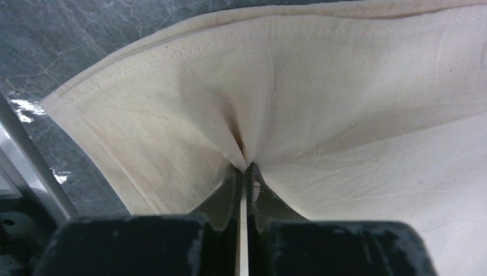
How far ahead of your fingertips is the cloth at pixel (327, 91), counting only the way the gripper faces? I need it in millimeters. No need to be exact. Reply in plain English.
=> Something like 19 mm.
Would the gripper have to move left or right to meet the cloth? Reply in plain English.
=> I'd say right.
